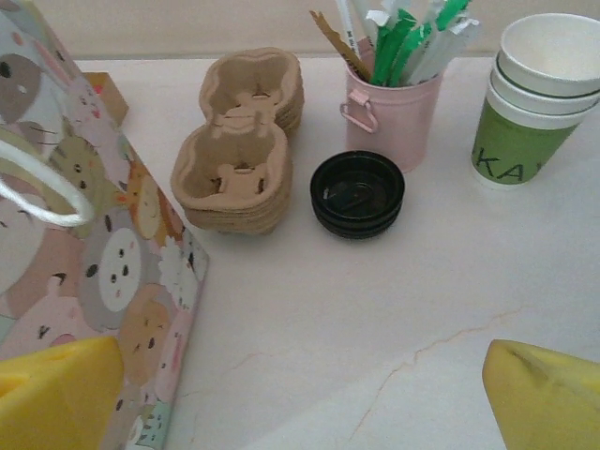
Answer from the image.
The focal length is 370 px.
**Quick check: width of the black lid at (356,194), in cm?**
8.7 centimetres

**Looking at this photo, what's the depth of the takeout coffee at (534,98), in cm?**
28.1 centimetres

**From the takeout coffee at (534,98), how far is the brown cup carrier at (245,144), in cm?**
25.1 centimetres

